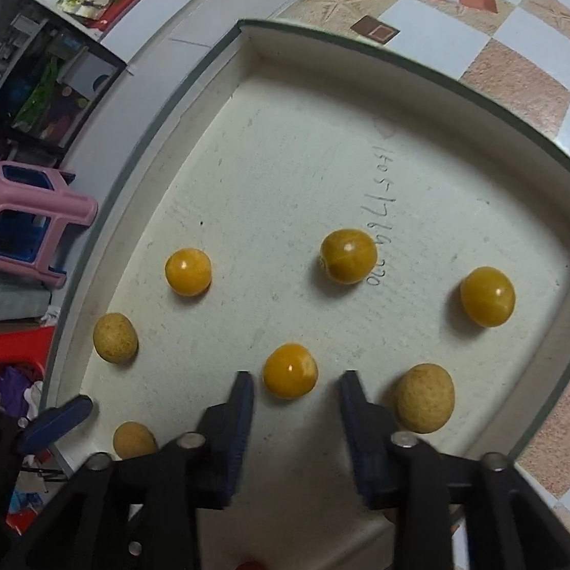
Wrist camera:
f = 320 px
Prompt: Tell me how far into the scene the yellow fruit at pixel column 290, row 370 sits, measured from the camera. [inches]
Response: Relative to the camera, the yellow fruit at pixel column 290, row 370 sits at a depth of 4.8 inches.

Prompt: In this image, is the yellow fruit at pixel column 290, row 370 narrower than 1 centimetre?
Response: No.

